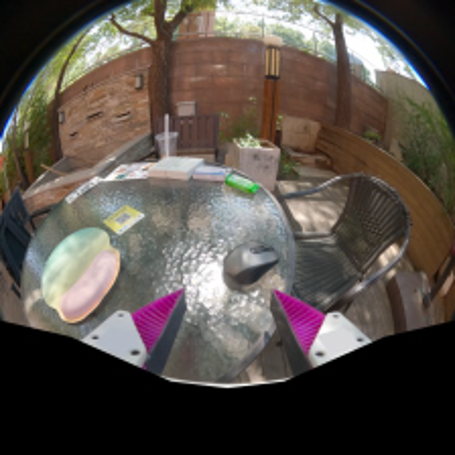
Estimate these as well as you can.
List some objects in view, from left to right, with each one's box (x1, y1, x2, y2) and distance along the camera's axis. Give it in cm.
- yellow card: [104, 205, 144, 234]; 37.1 cm
- white book: [150, 156, 203, 181]; 52.7 cm
- wooden bench: [154, 114, 219, 162]; 116.3 cm
- clear plastic cup: [154, 132, 179, 156]; 57.7 cm
- white book: [193, 165, 230, 181]; 50.9 cm
- black computer mouse: [223, 242, 278, 288]; 25.2 cm
- green object: [225, 175, 260, 193]; 47.5 cm
- concrete planter: [232, 140, 280, 191]; 170.7 cm
- black wicker chair: [280, 173, 410, 313]; 68.3 cm

